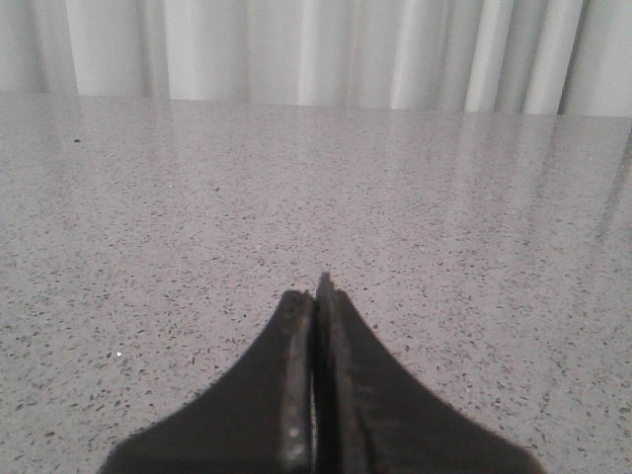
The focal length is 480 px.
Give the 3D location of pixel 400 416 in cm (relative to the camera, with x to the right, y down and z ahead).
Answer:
(1.1, 2.7, 6.6)

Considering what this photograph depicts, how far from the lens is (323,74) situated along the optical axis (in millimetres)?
681

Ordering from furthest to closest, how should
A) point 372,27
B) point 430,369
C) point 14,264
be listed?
1. point 372,27
2. point 14,264
3. point 430,369

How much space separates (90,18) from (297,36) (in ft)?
0.89

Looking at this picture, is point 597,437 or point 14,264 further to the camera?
point 14,264

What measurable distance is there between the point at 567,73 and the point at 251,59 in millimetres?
449

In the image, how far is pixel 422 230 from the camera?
0.34 metres

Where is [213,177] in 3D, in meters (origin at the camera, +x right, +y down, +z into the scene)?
(-0.089, -0.033, 0.421)

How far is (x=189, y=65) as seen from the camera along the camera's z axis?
66.9 centimetres

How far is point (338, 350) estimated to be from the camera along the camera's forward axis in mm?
85

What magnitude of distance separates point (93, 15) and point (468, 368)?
25.49 inches

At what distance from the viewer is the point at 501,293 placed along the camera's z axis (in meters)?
0.27

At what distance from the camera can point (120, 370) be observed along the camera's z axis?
0.21 metres

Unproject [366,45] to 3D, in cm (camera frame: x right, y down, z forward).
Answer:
(7.0, -23.5, 67.6)

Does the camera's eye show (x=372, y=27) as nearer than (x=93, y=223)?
No

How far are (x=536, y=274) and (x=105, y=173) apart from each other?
348mm

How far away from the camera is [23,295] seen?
25.5 cm

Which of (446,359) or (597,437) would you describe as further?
(446,359)

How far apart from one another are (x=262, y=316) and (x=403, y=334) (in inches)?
2.80

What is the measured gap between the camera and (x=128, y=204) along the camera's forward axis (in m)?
0.36

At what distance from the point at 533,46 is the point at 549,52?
0.02m

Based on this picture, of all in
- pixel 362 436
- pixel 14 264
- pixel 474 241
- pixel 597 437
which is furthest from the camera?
pixel 474 241

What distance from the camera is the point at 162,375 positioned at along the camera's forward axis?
20.8cm
